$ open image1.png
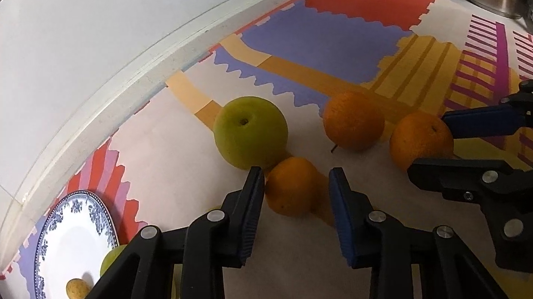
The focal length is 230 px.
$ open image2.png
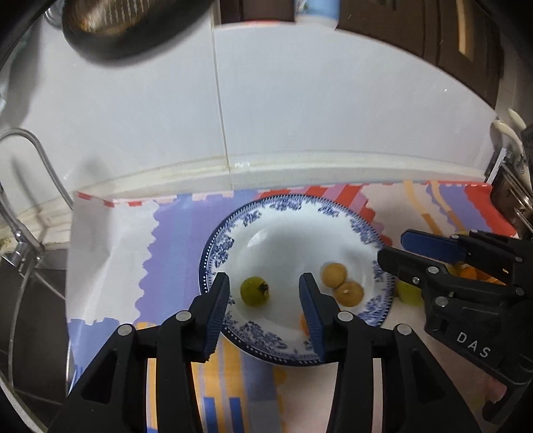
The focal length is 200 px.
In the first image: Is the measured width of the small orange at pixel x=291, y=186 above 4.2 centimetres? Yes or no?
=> No.
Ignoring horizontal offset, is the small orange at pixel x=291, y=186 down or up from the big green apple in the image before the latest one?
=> down
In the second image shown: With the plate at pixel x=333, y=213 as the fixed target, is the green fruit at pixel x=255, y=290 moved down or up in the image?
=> up
